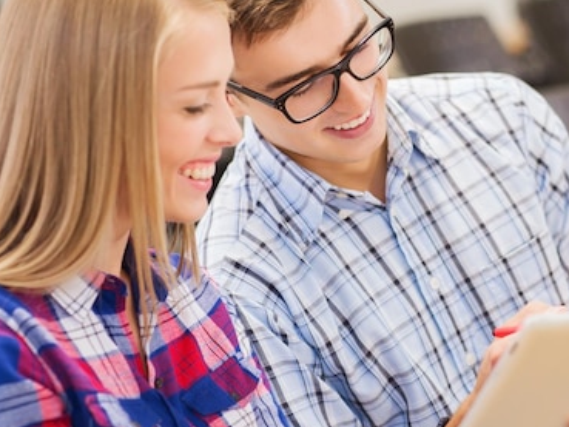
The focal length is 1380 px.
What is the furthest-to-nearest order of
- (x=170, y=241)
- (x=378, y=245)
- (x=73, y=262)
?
(x=378, y=245) → (x=170, y=241) → (x=73, y=262)

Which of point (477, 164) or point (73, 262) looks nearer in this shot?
point (73, 262)

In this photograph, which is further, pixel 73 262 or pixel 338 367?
pixel 338 367

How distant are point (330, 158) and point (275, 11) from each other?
20cm

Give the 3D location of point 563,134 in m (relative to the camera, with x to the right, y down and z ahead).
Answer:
(0.39, -0.11, 1.91)

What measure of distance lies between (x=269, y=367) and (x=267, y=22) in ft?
1.33

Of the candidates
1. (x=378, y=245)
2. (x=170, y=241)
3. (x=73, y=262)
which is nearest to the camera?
(x=73, y=262)

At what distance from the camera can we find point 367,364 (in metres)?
1.69

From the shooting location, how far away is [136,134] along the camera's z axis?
1217 mm

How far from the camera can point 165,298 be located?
1.38 metres

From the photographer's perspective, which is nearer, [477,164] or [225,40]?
[225,40]

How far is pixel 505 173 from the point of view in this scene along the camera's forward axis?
183 centimetres

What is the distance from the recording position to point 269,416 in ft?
4.86

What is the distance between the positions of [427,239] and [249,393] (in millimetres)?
448

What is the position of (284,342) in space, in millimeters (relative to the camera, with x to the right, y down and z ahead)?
(0, 155, 1651)

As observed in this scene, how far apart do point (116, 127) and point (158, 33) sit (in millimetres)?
94

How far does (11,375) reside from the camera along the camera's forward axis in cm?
116

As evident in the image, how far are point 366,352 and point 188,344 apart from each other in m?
0.38

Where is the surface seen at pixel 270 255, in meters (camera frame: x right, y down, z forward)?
(-0.02, 0.05, 1.69)

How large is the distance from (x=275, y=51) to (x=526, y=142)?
1.42ft

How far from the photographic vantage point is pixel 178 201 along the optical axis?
131 centimetres

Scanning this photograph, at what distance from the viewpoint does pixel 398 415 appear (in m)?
1.72

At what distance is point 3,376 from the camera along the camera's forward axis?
3.79 ft
